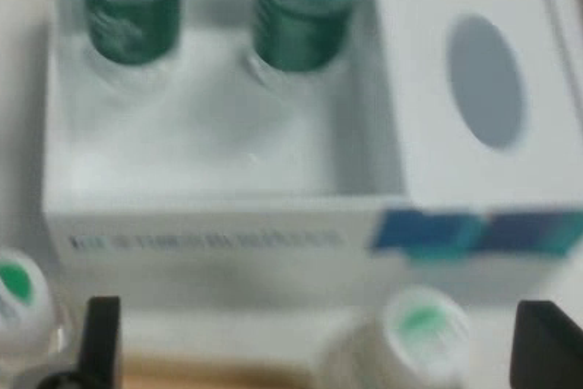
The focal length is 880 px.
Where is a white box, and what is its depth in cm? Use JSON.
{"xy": [452, 142], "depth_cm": 46.2}
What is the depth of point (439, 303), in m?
0.309
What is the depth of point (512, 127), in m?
0.463
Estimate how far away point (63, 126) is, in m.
0.513
